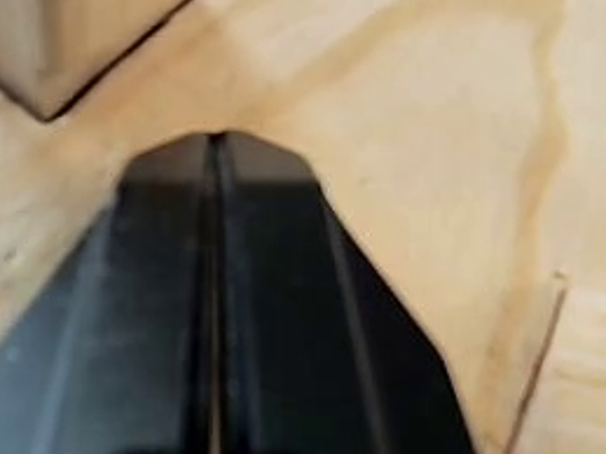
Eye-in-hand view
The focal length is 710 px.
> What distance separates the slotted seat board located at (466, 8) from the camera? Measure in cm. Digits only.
14.1
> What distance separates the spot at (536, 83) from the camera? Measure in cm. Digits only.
13.9
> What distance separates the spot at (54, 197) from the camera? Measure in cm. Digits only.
9.1
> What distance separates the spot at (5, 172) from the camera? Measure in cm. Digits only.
8.9
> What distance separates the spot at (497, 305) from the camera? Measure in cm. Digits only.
11.5
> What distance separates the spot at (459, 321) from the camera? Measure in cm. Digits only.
11.1
